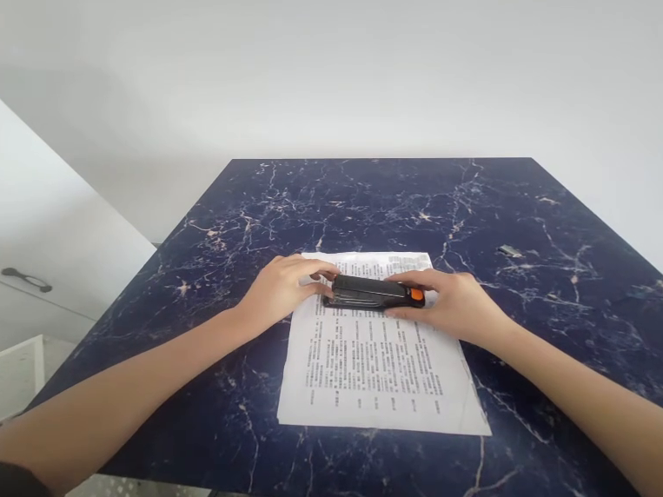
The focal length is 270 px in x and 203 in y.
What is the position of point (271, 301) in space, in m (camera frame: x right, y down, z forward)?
(-0.073, 0.084, 0.319)

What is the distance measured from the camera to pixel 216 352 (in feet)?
0.99

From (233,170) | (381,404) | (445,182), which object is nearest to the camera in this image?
(381,404)

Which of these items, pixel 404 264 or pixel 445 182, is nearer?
pixel 404 264

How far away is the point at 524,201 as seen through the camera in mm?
571

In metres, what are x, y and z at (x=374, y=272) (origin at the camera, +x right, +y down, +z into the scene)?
(0.066, 0.050, 0.428)

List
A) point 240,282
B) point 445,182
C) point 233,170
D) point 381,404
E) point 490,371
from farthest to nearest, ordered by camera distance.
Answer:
point 233,170, point 445,182, point 240,282, point 490,371, point 381,404

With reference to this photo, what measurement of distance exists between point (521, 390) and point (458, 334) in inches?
3.95

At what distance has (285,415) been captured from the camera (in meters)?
0.28

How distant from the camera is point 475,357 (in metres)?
0.33

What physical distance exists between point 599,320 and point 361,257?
324mm

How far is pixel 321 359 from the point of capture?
1.066 feet

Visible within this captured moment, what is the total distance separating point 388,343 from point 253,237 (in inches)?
12.70

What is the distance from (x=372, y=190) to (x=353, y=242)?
212 mm

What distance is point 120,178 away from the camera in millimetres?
1452

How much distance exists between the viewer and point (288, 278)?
1.047ft

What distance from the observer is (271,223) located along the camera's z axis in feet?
1.72

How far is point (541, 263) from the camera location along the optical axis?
1.456ft

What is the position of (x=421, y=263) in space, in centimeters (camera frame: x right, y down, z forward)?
(14.3, 3.2, 44.1)

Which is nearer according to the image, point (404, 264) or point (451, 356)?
point (451, 356)

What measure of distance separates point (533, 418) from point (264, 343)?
0.981 ft

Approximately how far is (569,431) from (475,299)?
0.18 m

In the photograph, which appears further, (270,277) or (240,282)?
(240,282)
